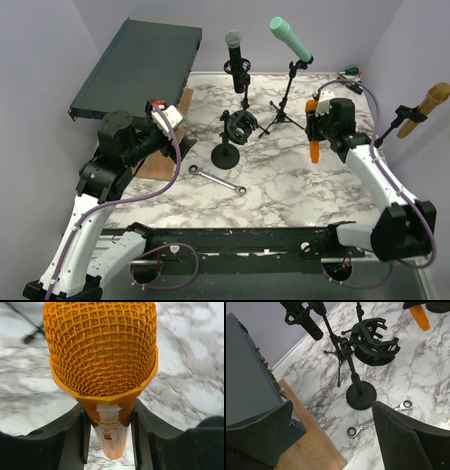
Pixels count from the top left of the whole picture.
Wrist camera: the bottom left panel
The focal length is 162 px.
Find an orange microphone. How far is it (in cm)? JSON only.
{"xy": [100, 338], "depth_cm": 6.3}
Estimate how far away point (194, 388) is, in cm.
30.9
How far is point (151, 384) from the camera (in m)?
0.303
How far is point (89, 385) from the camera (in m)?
0.074
